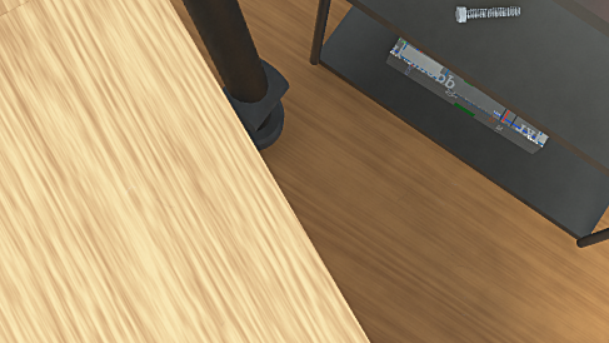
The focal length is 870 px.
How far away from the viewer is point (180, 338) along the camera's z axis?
0.273 meters

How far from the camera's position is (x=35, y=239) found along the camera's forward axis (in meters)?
0.277

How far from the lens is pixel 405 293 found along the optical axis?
0.943m

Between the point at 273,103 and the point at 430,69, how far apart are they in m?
0.191

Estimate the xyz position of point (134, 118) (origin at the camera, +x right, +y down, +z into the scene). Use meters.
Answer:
(-0.056, -0.017, 0.287)

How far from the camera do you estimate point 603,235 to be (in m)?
0.889

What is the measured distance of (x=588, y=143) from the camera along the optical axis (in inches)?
29.92

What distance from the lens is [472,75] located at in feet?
2.518

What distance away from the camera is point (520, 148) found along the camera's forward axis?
0.966 meters

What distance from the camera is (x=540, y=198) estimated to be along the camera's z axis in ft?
3.136

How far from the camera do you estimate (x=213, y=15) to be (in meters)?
0.679

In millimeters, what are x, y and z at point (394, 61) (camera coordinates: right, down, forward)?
(99, -120, 961)

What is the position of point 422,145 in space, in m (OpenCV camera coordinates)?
(0.131, -0.029, 0.978)
